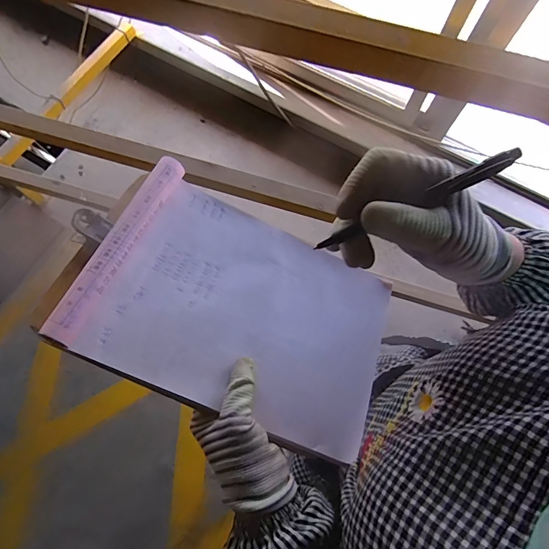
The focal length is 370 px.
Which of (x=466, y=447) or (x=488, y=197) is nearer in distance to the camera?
(x=466, y=447)

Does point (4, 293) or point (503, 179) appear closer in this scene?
point (503, 179)

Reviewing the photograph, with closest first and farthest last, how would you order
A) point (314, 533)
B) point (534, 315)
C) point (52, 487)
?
1. point (534, 315)
2. point (314, 533)
3. point (52, 487)

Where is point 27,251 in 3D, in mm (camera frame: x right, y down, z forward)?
(-1135, -107, 1693)

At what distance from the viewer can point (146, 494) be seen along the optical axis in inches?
53.21

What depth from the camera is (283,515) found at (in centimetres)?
31.4

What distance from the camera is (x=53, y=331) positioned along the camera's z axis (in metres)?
0.292

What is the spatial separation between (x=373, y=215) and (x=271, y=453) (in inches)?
8.79

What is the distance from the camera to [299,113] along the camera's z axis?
1509 millimetres

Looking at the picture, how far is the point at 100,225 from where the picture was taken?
35.9 cm

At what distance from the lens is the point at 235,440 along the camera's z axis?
0.311 m

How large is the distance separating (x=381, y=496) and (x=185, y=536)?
1.389m

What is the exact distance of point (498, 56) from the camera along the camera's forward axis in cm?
42.1

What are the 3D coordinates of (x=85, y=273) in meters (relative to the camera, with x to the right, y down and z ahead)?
(-0.162, -0.001, 0.317)

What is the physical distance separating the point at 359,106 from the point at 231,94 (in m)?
0.594

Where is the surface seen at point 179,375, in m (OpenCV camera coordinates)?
(-0.086, 0.092, 0.335)

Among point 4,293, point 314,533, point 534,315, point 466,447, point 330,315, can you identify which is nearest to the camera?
point 466,447

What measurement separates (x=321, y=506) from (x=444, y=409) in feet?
0.485

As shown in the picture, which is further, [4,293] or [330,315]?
[4,293]

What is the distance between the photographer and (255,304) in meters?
0.389

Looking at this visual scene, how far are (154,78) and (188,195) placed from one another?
1.693 metres

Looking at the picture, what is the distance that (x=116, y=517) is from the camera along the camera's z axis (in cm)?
132.4

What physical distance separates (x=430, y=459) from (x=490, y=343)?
96 millimetres
